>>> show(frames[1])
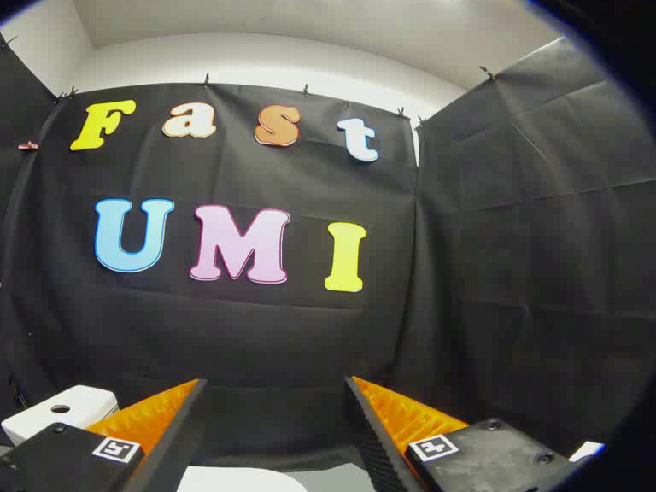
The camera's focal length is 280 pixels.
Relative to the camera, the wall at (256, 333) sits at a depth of 0.947 meters.
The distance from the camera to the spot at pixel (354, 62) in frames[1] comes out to 1.535 meters.
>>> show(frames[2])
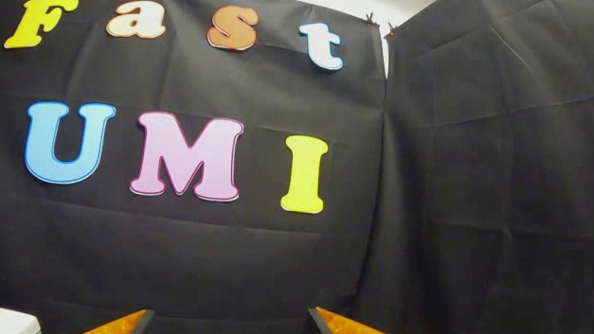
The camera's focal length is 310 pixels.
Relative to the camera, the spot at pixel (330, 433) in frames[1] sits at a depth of 0.989 meters.
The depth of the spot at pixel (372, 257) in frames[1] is 1.180 meters.
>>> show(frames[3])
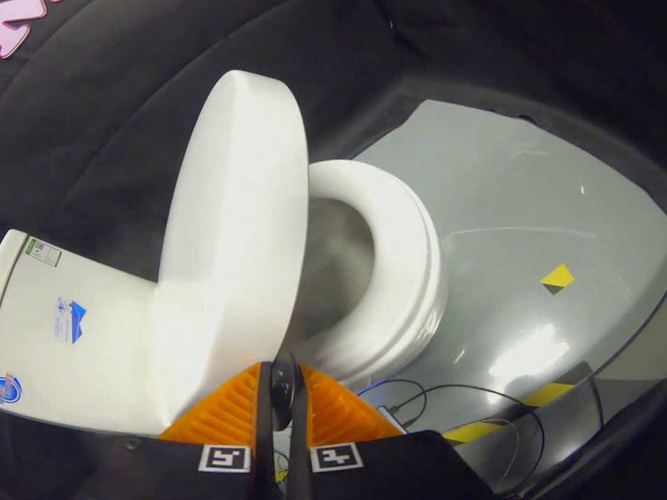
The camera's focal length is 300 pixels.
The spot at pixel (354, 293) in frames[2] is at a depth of 1.139 meters.
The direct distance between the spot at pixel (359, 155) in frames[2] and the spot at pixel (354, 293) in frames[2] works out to 0.633 meters.
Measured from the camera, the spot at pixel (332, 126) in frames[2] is 1.215 meters away.
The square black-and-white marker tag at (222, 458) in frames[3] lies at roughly 0.058 meters from the camera.
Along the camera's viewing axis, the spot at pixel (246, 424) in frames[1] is 0.863 meters out.
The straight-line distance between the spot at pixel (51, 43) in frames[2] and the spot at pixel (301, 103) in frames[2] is 1.051 meters.
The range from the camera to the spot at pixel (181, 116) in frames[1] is 1.015 meters.
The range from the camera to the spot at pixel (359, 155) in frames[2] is 1.237 meters.
